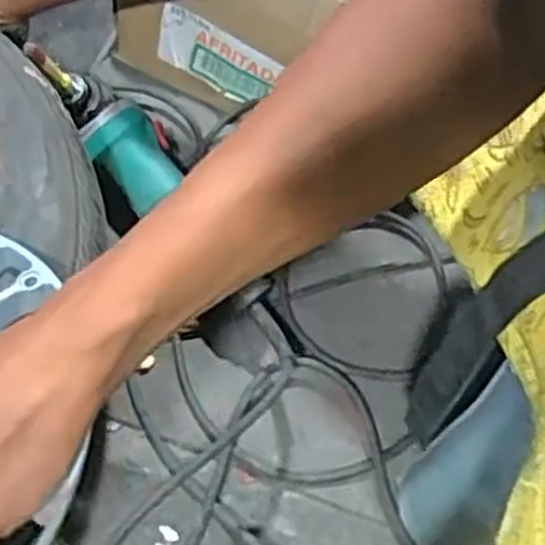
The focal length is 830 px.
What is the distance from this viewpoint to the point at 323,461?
2.244ft

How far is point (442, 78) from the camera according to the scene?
33.3 cm

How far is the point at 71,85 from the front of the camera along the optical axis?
2.267 ft

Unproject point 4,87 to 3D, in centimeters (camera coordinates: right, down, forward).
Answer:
(-19.5, -13.4, 57.7)

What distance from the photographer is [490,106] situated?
0.359m

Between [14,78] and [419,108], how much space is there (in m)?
0.364

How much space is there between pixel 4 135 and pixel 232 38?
283 millimetres

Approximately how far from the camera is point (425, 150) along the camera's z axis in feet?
1.138

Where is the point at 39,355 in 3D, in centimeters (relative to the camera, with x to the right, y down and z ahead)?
(-8.5, 3.0, 30.1)

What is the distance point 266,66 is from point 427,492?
0.384 m

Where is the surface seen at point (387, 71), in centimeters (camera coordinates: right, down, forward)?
(4.5, -8.0, 32.9)

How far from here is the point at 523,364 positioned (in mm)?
418

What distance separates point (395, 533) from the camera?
67.1 cm

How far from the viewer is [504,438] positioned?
1.830 feet

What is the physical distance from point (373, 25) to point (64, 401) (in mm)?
190

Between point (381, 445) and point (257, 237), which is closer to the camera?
point (257, 237)

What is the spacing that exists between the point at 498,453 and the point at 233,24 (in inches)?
16.80

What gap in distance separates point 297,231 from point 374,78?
0.068m

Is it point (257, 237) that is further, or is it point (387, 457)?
point (387, 457)

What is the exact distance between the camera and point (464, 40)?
33.1 centimetres
